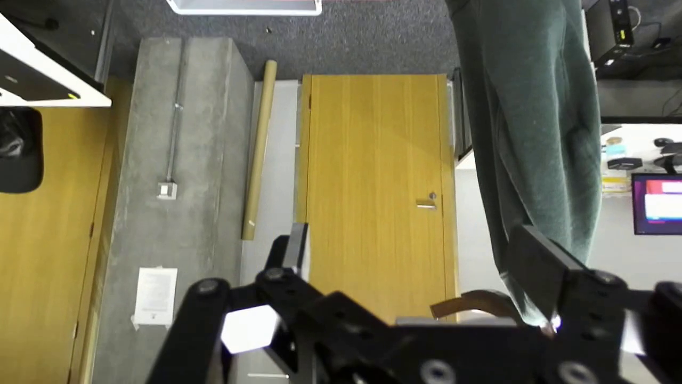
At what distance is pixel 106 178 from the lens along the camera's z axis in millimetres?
2616

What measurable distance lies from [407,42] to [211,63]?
48.38 inches

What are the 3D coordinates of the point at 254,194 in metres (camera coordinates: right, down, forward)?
(-0.554, 0.023, 2.508)

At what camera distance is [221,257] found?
7.056 ft

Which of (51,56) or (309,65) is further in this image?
(309,65)

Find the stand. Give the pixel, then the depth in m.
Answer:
[473, 301], 0.447 m

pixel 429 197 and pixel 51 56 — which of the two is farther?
pixel 429 197

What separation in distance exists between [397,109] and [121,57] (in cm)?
195.9

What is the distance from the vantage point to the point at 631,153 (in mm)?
2077

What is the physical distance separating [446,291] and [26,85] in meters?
2.373

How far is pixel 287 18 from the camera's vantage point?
209.6cm

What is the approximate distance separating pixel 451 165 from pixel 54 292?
9.308 ft

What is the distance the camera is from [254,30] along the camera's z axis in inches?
87.09

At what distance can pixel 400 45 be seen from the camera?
2331mm

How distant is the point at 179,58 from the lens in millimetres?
2269

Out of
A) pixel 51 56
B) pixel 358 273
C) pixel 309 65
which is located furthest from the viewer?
pixel 309 65

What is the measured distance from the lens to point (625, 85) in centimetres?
267.4

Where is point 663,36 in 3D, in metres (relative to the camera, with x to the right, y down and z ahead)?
(1.964, -0.933, 2.189)

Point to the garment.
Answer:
(538, 106)
